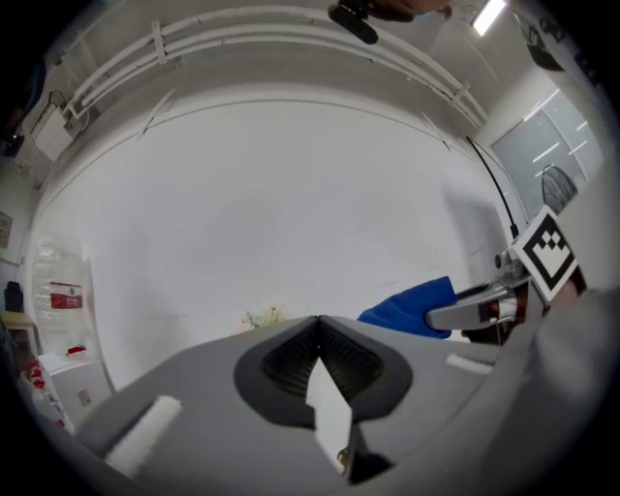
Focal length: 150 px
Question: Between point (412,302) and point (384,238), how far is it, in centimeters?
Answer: around 39.6 centimeters

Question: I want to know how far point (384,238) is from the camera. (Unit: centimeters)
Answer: around 50.8 centimeters

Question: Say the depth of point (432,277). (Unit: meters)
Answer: around 0.506 meters

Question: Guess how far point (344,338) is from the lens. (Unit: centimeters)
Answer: around 7.6 centimeters

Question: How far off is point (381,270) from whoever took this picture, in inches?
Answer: around 18.6 inches

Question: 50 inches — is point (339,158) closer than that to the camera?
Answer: yes

